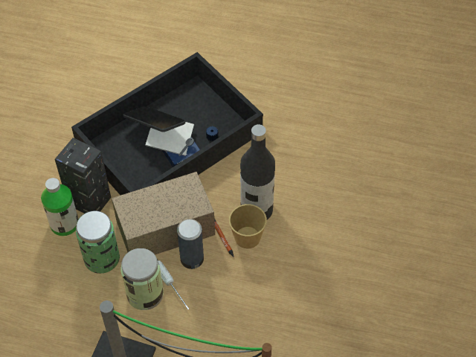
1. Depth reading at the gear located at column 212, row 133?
roughly 2.21 m
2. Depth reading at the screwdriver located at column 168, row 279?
roughly 1.99 m
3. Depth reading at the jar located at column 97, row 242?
roughly 1.91 m
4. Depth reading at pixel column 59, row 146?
roughly 2.22 m
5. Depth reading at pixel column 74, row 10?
roughly 2.49 m
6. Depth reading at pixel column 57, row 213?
roughly 2.00 m
